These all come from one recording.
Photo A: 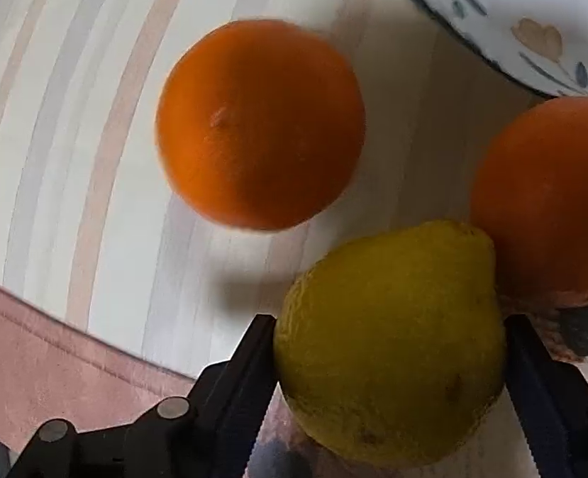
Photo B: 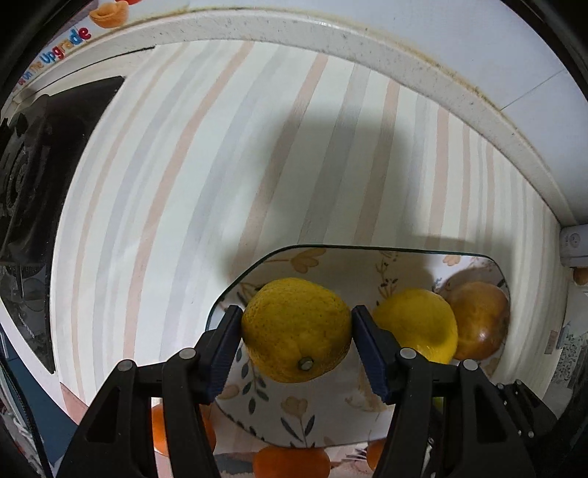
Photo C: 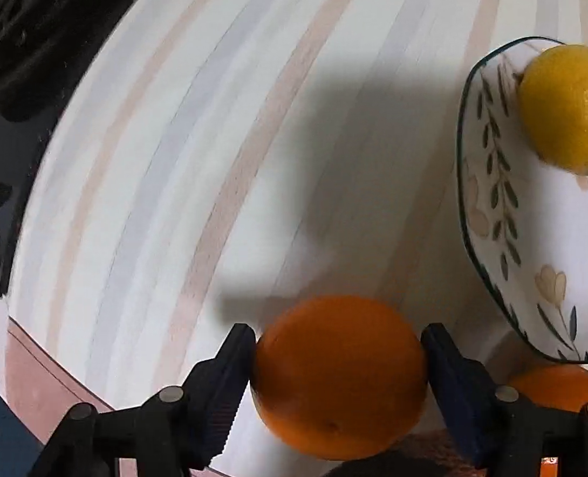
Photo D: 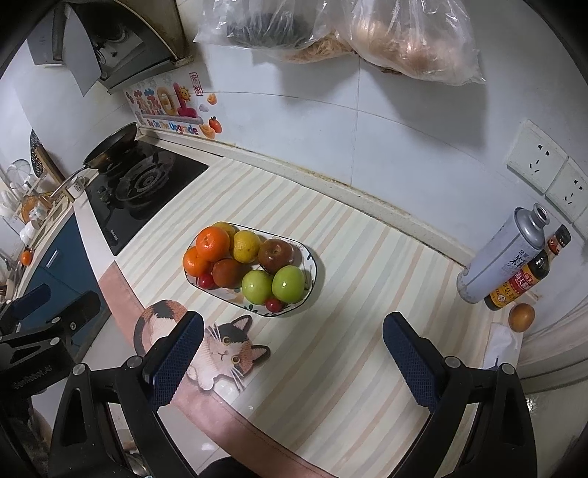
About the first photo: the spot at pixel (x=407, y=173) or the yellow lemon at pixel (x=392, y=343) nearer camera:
The yellow lemon at pixel (x=392, y=343).
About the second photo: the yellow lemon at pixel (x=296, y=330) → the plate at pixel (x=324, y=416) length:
12 cm.
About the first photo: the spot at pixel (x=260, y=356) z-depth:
10 cm.
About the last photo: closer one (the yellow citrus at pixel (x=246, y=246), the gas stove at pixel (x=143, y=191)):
The yellow citrus.
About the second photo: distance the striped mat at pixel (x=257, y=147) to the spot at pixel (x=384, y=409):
24 cm.
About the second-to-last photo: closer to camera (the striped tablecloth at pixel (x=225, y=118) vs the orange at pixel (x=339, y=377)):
The orange.
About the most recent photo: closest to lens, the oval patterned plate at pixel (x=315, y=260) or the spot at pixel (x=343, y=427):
The spot at pixel (x=343, y=427).
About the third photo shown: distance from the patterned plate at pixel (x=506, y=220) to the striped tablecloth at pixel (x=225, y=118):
14 cm.
